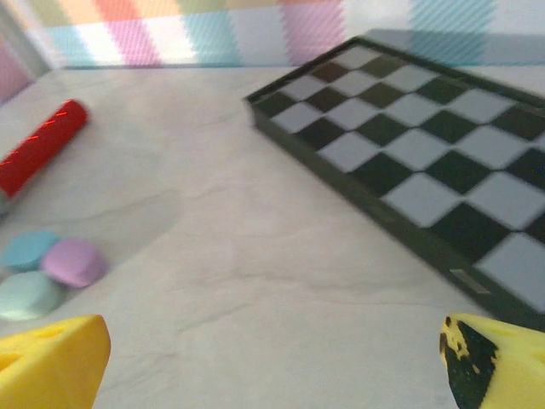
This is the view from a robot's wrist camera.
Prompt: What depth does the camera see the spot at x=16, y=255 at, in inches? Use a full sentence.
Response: The spot at x=16, y=255 appears at a camera distance of 13.1 inches.

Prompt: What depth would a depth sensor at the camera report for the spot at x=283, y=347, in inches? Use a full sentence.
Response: The camera's distance to the spot at x=283, y=347 comes out to 9.6 inches.

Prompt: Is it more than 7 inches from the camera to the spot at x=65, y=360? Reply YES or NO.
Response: NO

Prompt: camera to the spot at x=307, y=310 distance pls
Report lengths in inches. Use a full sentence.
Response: The estimated depth of the spot at x=307, y=310 from the camera is 10.1 inches.

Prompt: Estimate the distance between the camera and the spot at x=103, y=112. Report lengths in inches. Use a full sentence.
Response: The camera's distance to the spot at x=103, y=112 comes out to 21.6 inches.

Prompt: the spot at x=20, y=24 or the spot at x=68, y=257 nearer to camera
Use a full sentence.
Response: Checking the spot at x=20, y=24 against the spot at x=68, y=257, the one with less depth is the spot at x=68, y=257.

